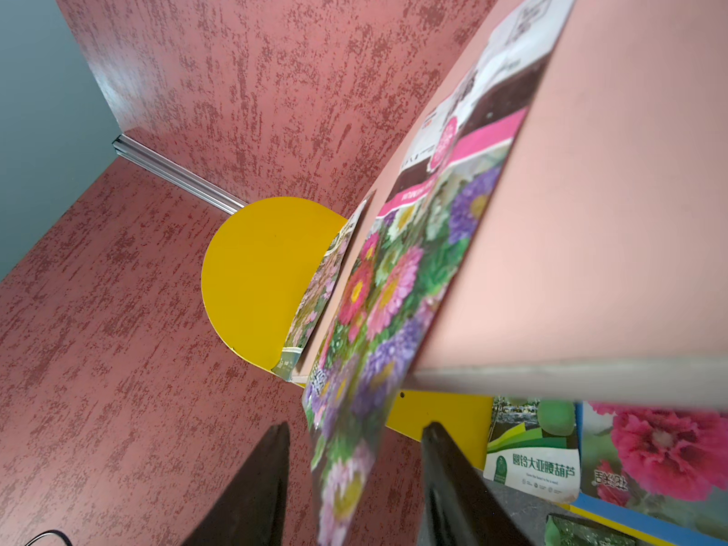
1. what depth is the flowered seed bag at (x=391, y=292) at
11.1 centimetres.
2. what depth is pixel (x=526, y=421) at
34.8 centimetres.
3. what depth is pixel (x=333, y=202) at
61.6 centimetres.
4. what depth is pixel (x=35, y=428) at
51.4 centimetres.
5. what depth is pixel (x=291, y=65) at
39.1 centimetres.
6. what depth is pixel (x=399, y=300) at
10.0 centimetres.
